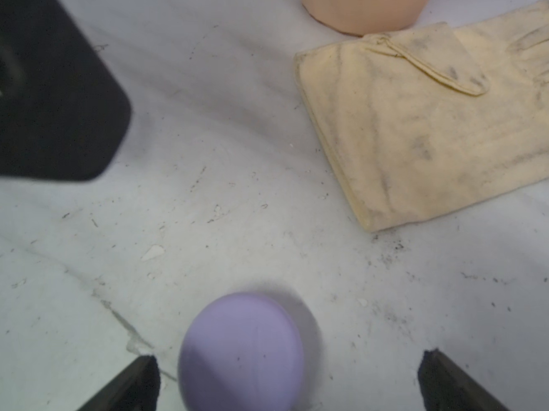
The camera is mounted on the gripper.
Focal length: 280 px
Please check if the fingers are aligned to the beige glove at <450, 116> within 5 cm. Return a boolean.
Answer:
False
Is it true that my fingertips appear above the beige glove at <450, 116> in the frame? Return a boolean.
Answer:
False.
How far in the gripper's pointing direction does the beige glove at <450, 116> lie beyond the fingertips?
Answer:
Approx. 12.7 cm.
